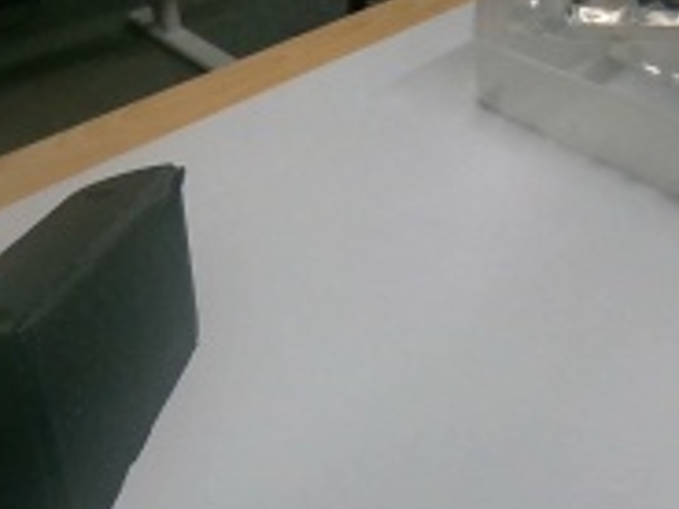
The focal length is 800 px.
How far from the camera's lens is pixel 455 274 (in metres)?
0.40

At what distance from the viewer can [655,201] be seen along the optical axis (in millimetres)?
447

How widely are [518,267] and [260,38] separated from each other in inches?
67.86

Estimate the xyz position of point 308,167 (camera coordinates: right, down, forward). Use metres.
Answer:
(-0.017, -0.051, 0.475)

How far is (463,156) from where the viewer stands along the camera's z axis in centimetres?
48.3

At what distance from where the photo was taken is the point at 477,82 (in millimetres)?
515

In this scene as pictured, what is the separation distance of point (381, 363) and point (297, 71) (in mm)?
295

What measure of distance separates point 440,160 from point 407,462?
21.6cm

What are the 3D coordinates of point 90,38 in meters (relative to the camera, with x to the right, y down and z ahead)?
(-0.597, -0.527, 2.026)

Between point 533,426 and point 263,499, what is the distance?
11.3cm

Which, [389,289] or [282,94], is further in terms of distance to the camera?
[282,94]

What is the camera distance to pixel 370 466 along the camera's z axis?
0.32 m

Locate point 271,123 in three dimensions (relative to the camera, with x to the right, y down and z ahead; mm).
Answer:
(-41, -83, 512)

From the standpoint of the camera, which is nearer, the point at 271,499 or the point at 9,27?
the point at 271,499

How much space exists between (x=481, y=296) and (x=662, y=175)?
146 millimetres

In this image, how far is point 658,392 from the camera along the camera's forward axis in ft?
1.12

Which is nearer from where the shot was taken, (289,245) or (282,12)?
(289,245)

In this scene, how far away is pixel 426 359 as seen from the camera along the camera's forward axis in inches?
14.24

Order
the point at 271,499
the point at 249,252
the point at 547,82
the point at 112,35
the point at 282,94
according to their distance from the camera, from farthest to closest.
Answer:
the point at 112,35 > the point at 282,94 > the point at 547,82 > the point at 249,252 > the point at 271,499

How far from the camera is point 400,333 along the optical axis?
374 millimetres

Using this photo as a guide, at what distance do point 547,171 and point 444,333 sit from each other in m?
0.15

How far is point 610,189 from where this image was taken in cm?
45.6

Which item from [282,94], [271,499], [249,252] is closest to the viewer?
[271,499]
